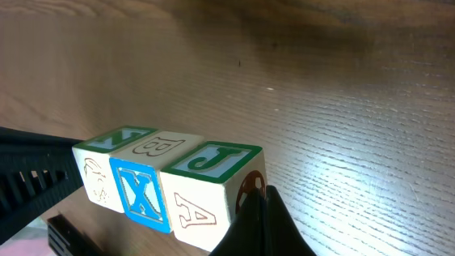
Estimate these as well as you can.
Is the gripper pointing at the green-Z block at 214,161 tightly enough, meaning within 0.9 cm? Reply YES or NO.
NO
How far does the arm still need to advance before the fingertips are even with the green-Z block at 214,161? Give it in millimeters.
Close to 10 mm.
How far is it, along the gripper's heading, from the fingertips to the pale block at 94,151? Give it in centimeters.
Approximately 2.6 cm.
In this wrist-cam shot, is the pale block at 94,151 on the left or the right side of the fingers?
Left, that's it.
